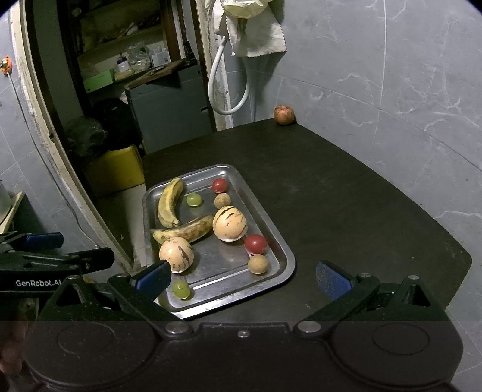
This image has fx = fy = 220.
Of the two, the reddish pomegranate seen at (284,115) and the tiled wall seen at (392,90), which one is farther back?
the reddish pomegranate
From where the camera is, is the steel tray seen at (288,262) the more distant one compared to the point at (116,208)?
no
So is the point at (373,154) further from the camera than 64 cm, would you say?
no
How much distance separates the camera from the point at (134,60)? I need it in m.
1.515 m
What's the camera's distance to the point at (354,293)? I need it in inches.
2.8 in
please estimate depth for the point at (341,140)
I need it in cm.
53.2 cm
